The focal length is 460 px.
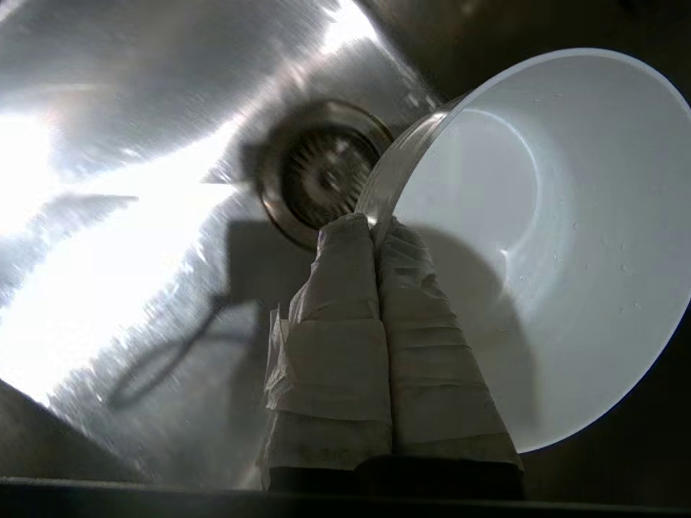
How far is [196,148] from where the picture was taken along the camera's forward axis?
33.4cm

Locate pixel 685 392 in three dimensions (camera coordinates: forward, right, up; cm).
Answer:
(31.2, 22.4, -8.8)

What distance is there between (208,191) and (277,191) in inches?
2.02

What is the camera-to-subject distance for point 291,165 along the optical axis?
0.35 meters

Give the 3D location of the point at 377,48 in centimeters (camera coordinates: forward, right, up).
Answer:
(36.6, 2.5, 16.5)

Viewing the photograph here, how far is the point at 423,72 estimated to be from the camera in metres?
0.37

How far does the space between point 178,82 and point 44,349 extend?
0.678 ft

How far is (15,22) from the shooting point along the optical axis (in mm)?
287

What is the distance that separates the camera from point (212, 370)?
0.35 meters

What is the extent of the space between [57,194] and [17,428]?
0.16 metres

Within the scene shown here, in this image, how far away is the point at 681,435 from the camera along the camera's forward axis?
0.30 metres

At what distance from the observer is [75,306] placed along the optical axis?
1.028 feet

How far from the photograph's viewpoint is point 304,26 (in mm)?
347

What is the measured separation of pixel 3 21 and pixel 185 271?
197 mm

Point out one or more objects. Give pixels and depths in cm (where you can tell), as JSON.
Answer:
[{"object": "steel sink", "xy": [78, 215], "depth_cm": 31.0}, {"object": "small white bowl", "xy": [581, 237]}, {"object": "drain strainer", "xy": [323, 173], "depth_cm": 35.9}]
